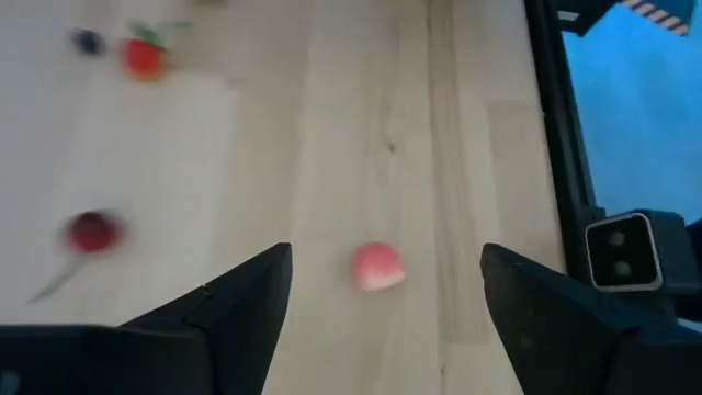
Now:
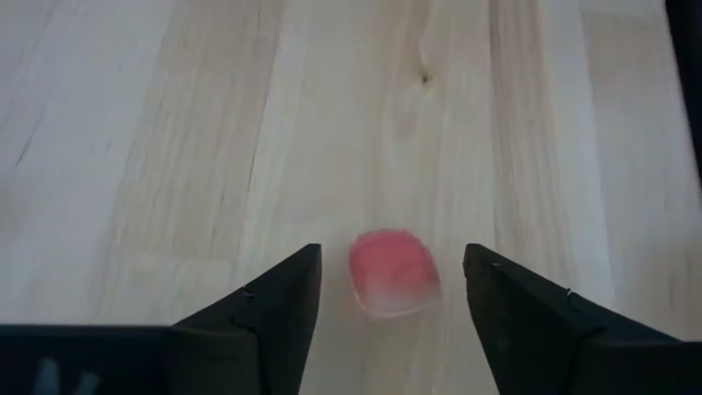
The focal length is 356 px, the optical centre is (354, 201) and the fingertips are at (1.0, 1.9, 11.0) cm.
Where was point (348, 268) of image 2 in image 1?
[351, 265]
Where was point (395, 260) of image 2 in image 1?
[379, 259]
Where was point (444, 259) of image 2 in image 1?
[407, 257]
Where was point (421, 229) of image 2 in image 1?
[393, 241]
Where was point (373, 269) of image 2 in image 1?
[366, 265]
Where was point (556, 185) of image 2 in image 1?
[471, 211]
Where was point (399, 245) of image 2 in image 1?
[381, 250]
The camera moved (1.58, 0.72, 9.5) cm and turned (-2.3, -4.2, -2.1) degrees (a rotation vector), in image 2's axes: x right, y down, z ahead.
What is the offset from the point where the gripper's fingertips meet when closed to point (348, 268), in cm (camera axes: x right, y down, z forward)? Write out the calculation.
Same point in image 1: (351, 265)
Lens distortion: small
Without the rotation = (351, 265) rotated by (2.3, 4.2, 2.1) degrees = (375, 251)
Shift in x = 375 - 348 = 27 px
Pixels from centre = 375 - 354 = 21 px
Depth = (focal length · move right - pixels from centre · move ahead) / shift = (356 · 1.58 - 21 · 9.5) / 27 = (562.48 - 199.5) / 27 = 362.98 / 27 = 13.4 cm
Right of the camera = (x - centre x) · depth / focal length = (348 - 354) · 13.4 / 356 = -0.2 cm
Down from the camera = (y - centre y) · depth / focal length = (268 - 201) · 13.4 / 356 = 2.5 cm
Offset = (right, down, depth) - fingertips = (-0.2, 2.5, 13.4) - (1.0, 1.9, 11.0) = (-1.2, 0.6, 2.4) cm
Between the fingers? no
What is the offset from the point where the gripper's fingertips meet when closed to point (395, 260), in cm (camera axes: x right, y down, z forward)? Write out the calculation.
Same point in image 1: (379, 259)
Lens distortion: small, but there's too little parallax to triangulate reliably
Estimated depth ≈ 11.8 cm
Right of the camera = (x - centre x) · depth / focal length = (395 - 354) · 11.8 / 356 = 1.4 cm
Down from the camera = (y - centre y) · depth / focal length = (260 - 201) · 11.8 / 356 = 2.0 cm
Offset = (right, down, depth) - fingertips = (1.4, 2.0, 11.8) - (1.0, 1.9, 11.0) = (0.4, 0.1, 0.8) cm
Between the fingers? maybe
